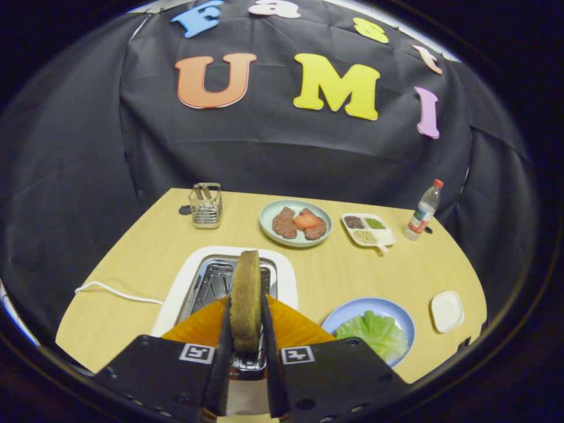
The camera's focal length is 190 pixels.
Would the pale wooden tabletop at 129,258 be more than 19 cm from the camera in this shot? Yes or no?
yes
I'm trying to tell which is farther from the camera, the blue round plate at 376,305 or the spot at pixel 381,324. Reply in plain English.
From the camera's viewpoint, the farther of the blue round plate at 376,305 and the spot at pixel 381,324 is the blue round plate at 376,305.
I'm checking: the spot at pixel 184,241 further than 20 cm from the camera? Yes or no?
yes
how about the spot at pixel 171,125, is it farther than 30 cm from the camera
Yes or no?
yes
does the spot at pixel 145,286 sit further than 12 cm away from the lens
Yes or no?
yes
Estimate the distance from the camera to the spot at pixel 362,247. (Unit: cm) Round it. Reply in plain English.
The camera sees the spot at pixel 362,247 at a depth of 46 cm.
how far is the blue round plate at 376,305 from the spot at pixel 381,324 in real life
(Unit: cm) Round it. Reply in plain English.
Going straight from the spot at pixel 381,324 to the blue round plate at 376,305 covers 5 cm.
